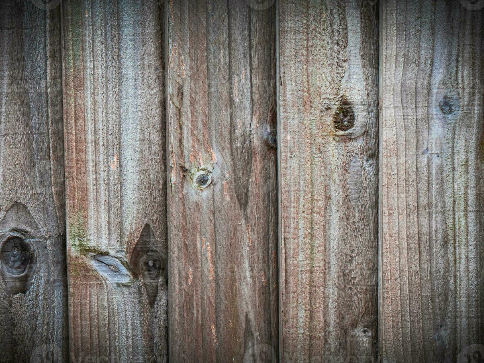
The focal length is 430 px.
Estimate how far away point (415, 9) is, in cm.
39.2
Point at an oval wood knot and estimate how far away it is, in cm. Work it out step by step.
Pixel: (15, 262)
Edges: (13, 232), (18, 292)
Span in pixels = √((18 − 13)² + (292 − 232)²) = 60 px
Actual span ≈ 5.8 cm
Depth = focal length × actual span ÷ span in pixels = 430 × 5.8 ÷ 60 = 41.6 cm
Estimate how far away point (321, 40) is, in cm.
39.4
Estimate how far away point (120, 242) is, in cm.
40.6
